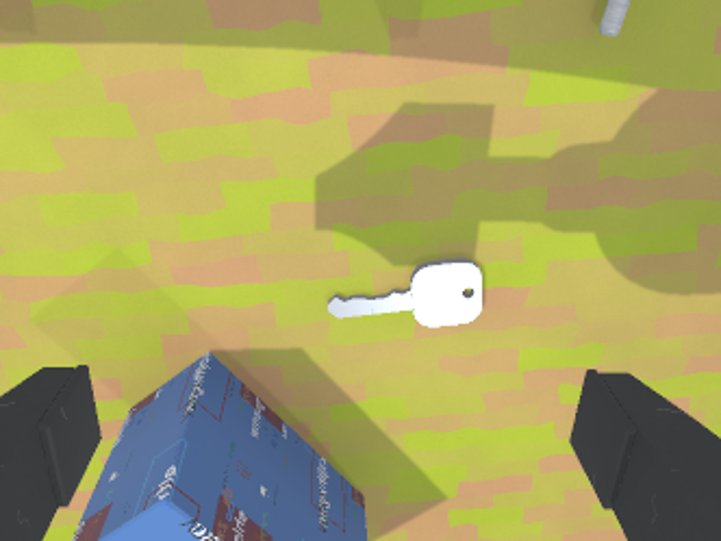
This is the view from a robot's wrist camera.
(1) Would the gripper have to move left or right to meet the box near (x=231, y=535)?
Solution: left
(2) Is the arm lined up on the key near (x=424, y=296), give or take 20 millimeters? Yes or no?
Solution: no
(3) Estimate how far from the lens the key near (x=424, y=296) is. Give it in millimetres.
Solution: 205 millimeters
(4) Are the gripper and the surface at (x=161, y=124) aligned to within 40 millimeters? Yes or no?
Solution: no
